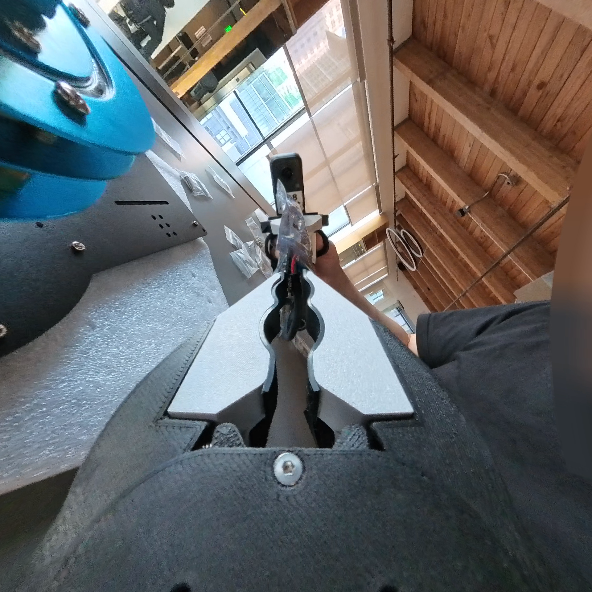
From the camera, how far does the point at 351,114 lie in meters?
3.923

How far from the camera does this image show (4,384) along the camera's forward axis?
78 mm

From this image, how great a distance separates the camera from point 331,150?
4.360 m

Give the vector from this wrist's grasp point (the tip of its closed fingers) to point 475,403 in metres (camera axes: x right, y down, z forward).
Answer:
(0.191, 0.128, 0.111)

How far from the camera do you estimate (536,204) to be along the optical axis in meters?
2.970

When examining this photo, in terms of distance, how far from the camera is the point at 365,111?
12.997ft

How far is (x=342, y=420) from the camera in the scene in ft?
0.222

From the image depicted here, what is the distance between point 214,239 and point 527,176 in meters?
3.444

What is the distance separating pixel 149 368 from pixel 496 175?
4.476m

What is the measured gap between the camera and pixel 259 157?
4.107 metres

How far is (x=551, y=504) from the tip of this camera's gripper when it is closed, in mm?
238

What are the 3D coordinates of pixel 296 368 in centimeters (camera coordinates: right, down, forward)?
(0.0, 8.7, 30.0)

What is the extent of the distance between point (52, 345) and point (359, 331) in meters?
0.116

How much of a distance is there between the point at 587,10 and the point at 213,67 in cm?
316.2

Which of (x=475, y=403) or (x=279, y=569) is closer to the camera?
(x=279, y=569)

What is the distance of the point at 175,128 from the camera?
413 mm

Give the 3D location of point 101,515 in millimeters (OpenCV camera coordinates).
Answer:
(-35, 40, 45)

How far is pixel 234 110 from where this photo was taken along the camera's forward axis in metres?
3.416

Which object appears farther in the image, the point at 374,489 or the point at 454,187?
the point at 454,187

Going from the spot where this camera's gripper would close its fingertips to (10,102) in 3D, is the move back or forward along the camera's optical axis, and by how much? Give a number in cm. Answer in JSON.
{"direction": "back", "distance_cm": 11.1}

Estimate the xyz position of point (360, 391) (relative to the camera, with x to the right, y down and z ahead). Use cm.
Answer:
(1.8, 2.7, 7.0)

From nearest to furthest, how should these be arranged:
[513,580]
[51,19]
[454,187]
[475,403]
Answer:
[513,580]
[51,19]
[475,403]
[454,187]

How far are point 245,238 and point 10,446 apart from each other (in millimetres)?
373

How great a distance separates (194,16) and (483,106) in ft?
10.456

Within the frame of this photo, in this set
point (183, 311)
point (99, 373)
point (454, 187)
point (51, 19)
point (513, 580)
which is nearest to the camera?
point (513, 580)

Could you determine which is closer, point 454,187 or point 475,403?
point 475,403

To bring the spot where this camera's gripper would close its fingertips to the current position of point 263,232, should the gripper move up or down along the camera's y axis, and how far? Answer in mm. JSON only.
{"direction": "up", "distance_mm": 68}
